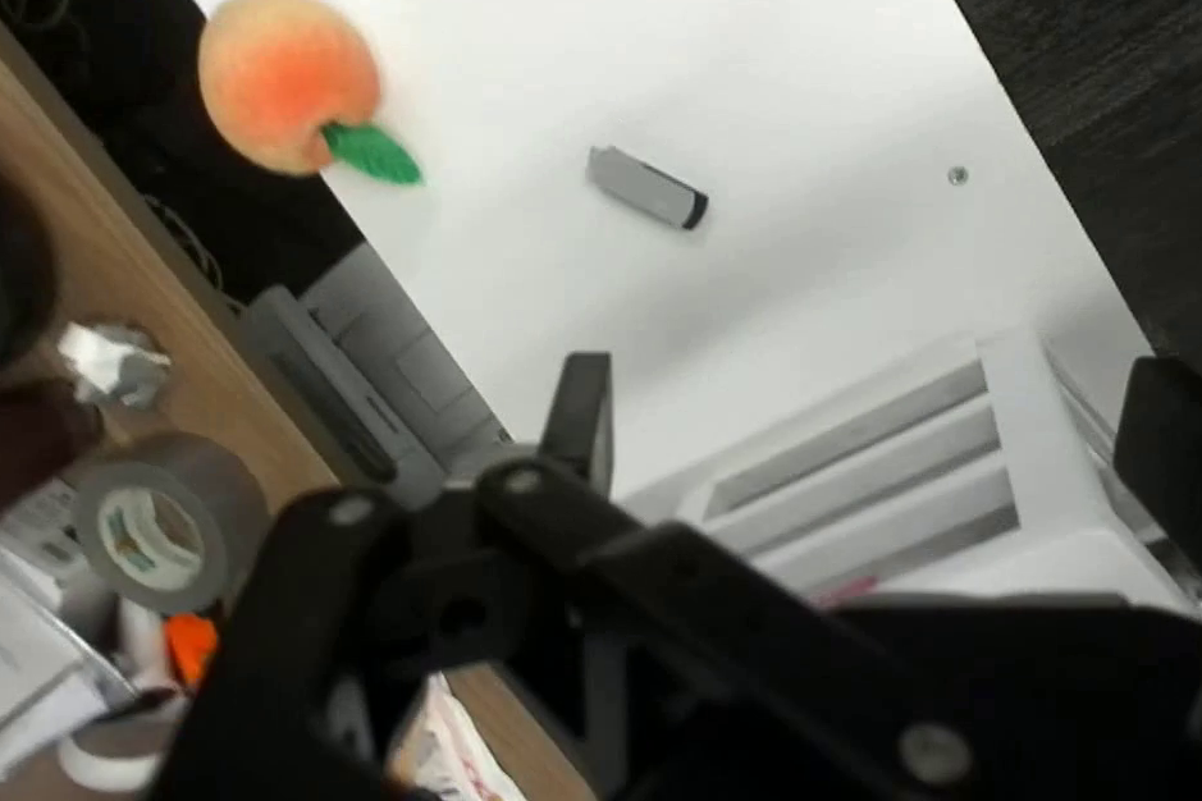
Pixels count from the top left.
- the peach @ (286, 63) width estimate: 6.4 centimeters
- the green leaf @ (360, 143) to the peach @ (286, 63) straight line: 5.0 centimeters
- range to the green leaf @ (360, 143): 42.8 centimeters
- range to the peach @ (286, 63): 38.9 centimeters
